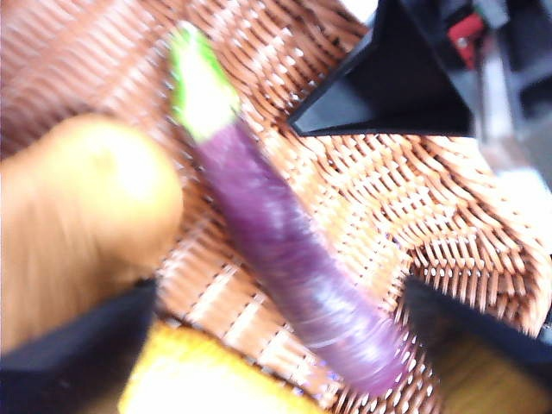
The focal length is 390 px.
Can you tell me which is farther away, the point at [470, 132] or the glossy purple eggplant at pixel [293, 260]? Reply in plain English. That's the glossy purple eggplant at pixel [293, 260].
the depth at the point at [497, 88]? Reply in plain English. Looks like 9.8 centimeters.
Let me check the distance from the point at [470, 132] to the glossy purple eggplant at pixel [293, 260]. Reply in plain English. The distance is about 9.1 centimeters.
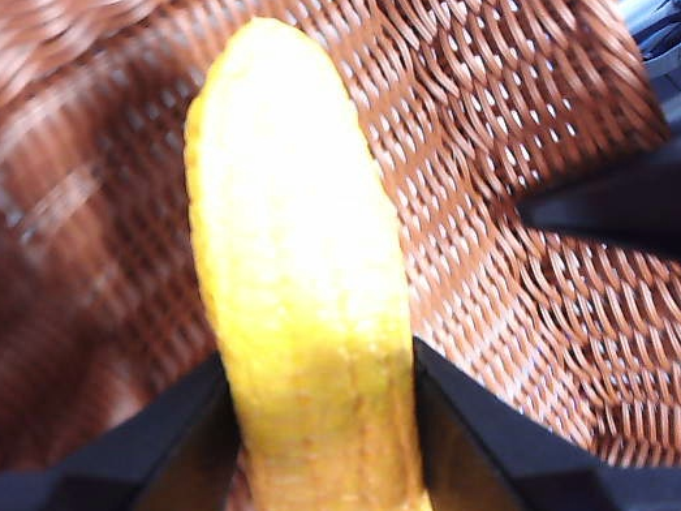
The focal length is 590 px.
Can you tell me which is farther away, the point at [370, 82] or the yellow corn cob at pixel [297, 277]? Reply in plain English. That's the point at [370, 82].
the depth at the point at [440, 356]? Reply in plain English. Looks like 12.3 centimeters.
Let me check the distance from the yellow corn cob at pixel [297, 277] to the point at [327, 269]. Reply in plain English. The distance is about 0.6 centimeters.
